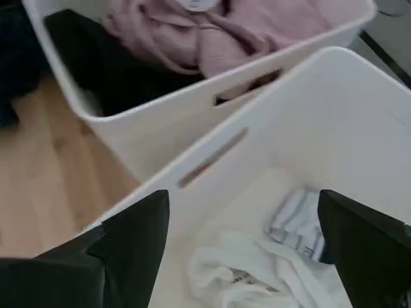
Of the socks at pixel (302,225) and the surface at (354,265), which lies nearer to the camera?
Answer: surface at (354,265)
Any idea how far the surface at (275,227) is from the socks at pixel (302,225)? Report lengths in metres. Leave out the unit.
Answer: 0.04
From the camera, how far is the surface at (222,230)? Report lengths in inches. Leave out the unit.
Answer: 15
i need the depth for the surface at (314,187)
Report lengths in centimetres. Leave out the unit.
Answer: 40
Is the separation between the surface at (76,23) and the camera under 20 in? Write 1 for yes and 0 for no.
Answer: 1
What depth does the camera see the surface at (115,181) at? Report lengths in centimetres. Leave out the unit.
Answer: 40
